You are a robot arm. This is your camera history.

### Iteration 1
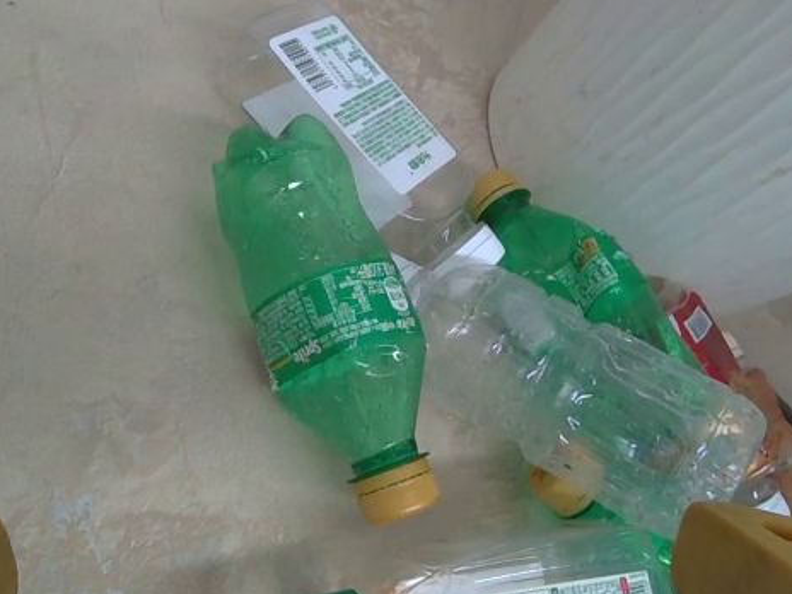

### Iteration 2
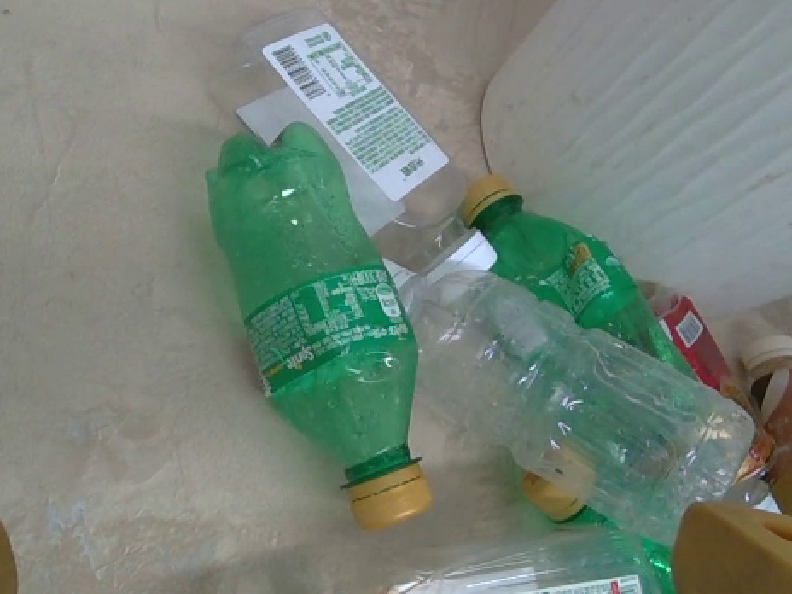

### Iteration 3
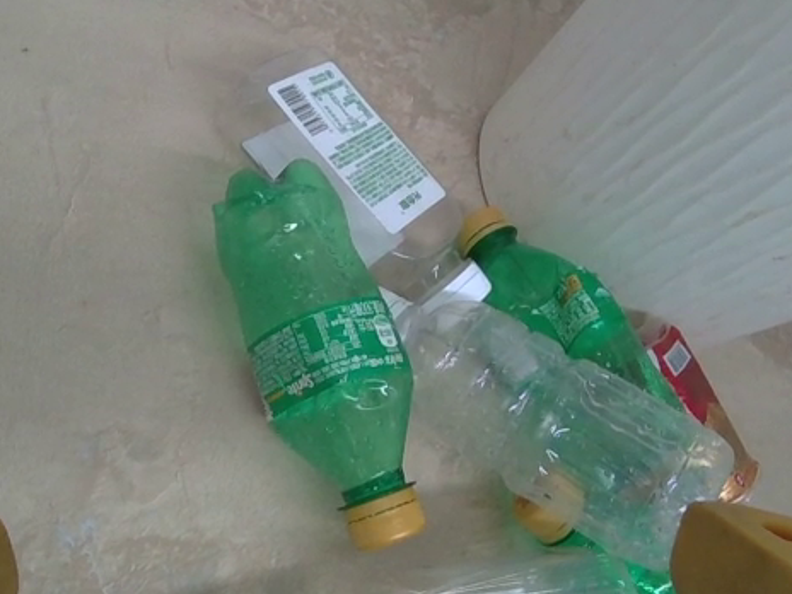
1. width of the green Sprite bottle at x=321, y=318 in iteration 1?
5.9 cm
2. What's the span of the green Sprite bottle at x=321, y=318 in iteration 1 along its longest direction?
15.2 cm
